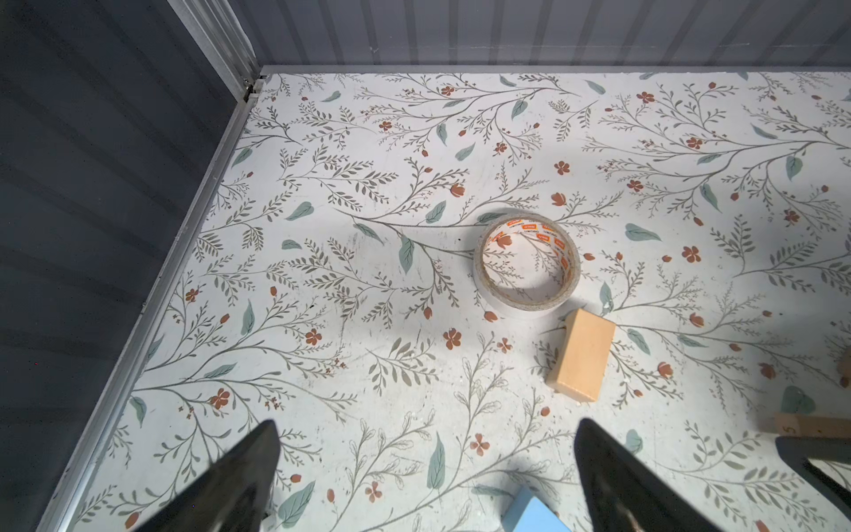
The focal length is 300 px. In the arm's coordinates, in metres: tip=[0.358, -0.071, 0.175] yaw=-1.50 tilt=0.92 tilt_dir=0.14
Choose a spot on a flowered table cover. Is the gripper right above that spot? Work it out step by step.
Flowered table cover: at (329, 326)
Spot straight below the gripper: (440, 429)
Error right in the image ≈ -0.102 m
Error up in the image ≈ 0.081 m
Image right, in the arm's axes = (cos(yaw), sin(yaw)) = (cos(-1.50), sin(-1.50)) = (0.071, -0.997)
Image up, in the arm's axes = (-sin(yaw), cos(yaw)) = (0.997, 0.071)
Move = error right * image right + error up * image up = -0.102 * (0.071, -0.997) + 0.081 * (0.997, 0.071) = (0.074, 0.107) m
New position = tip + move = (0.358, -0.071) + (0.074, 0.107) = (0.432, 0.036) m
Length of the move = sqrt(0.074^2 + 0.107^2) = 0.130 m
Lined up (within 0.02 m)? 0.130 >= 0.02, so no
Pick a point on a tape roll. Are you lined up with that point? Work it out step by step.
Tape roll: at (527, 268)
Spot straight below the gripper: (440, 429)
Error right in the image ≈ 0.086 m
Error up in the image ≈ 0.128 m
Image right, in the arm's axes = (cos(yaw), sin(yaw)) = (cos(-1.50), sin(-1.50)) = (0.071, -0.997)
Image up, in the arm's axes = (-sin(yaw), cos(yaw)) = (0.997, 0.071)
Move = error right * image right + error up * image up = 0.086 * (0.071, -0.997) + 0.128 * (0.997, 0.071) = (0.134, -0.077) m
New position = tip + move = (0.358, -0.071) + (0.134, -0.077) = (0.492, -0.148) m
Length of the move = sqrt(0.134^2 + (-0.077)^2) = 0.155 m
Lined up (within 0.02 m)? 0.155 >= 0.02, so no
